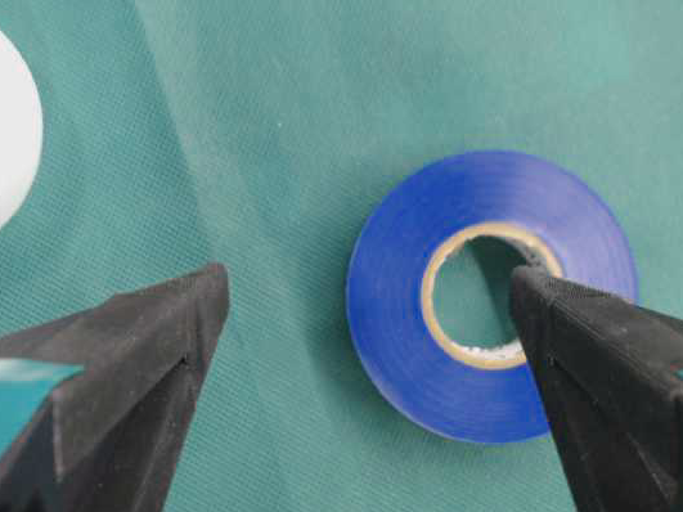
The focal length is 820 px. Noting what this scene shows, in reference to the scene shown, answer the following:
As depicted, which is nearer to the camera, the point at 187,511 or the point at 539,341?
the point at 539,341

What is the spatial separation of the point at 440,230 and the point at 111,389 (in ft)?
0.399

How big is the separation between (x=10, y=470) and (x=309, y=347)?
13.8 centimetres

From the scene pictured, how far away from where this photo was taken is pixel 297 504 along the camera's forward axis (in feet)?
0.737

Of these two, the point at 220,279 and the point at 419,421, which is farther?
the point at 419,421

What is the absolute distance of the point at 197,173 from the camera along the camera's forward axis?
0.736ft

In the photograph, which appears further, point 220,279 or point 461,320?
point 461,320

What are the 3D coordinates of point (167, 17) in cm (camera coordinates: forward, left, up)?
(22.5, 4.8, 6.6)

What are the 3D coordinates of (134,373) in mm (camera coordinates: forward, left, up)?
(118, 30, -17)

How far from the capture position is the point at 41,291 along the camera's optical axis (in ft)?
0.727

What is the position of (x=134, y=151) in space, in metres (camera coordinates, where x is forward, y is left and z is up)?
(0.224, 0.057, 0.029)

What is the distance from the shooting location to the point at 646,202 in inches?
9.08

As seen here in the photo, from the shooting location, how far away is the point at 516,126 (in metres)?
0.229

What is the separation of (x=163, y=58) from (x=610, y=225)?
128 mm

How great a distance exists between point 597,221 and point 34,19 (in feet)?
0.529

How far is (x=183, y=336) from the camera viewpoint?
13.9 centimetres

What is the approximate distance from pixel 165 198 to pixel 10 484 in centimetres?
14.0

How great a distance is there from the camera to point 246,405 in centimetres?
22.4

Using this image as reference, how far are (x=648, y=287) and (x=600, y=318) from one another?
0.119 m

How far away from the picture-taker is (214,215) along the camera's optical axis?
22.4 centimetres

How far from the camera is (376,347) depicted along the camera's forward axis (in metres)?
0.213
